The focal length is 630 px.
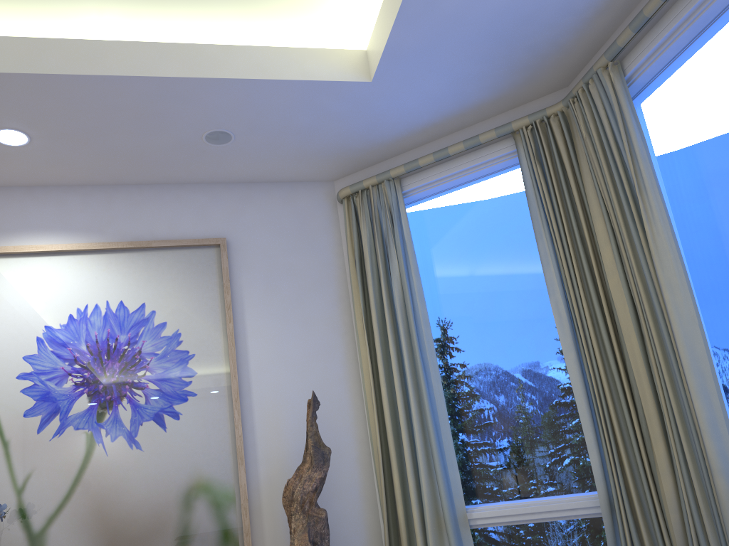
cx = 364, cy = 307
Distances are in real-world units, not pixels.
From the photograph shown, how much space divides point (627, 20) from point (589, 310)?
109 centimetres

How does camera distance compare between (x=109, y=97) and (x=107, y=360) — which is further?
(x=107, y=360)

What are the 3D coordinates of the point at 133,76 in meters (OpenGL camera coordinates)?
(-0.84, 0.84, -2.28)

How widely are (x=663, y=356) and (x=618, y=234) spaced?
1.60 feet

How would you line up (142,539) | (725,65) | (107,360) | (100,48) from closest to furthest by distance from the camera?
(725,65) < (100,48) < (142,539) < (107,360)

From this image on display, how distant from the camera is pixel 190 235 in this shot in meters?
3.02

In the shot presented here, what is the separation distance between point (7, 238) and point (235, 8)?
1443 mm

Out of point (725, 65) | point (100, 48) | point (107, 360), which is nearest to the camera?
point (725, 65)

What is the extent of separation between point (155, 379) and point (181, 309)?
34 cm

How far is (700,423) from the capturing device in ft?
6.65

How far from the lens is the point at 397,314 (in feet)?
9.40

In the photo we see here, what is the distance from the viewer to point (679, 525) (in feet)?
7.08

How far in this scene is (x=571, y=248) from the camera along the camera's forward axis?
2555 mm

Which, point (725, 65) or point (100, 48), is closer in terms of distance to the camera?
point (725, 65)

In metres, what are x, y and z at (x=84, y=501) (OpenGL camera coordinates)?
(-1.15, -0.80, -2.58)

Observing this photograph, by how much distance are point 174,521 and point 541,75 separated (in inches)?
94.9

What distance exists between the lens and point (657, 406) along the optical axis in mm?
2248

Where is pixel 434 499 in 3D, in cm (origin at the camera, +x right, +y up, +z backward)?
(30, -82, -267)

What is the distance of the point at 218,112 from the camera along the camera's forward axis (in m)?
2.57

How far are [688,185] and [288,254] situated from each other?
1.76 metres

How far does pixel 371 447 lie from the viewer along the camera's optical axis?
9.46 feet

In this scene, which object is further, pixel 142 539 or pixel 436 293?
pixel 436 293

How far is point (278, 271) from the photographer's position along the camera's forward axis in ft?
10.1
